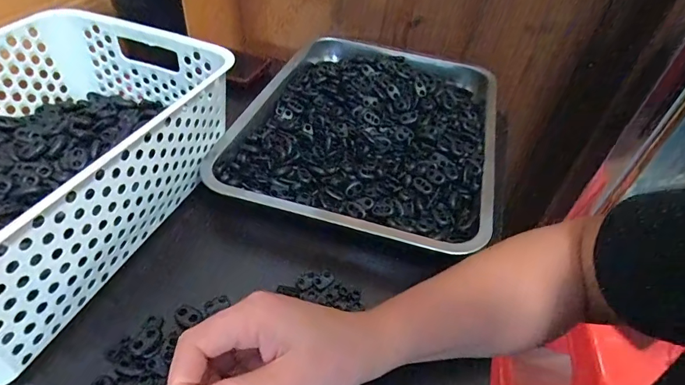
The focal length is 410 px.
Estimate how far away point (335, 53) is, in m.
0.461
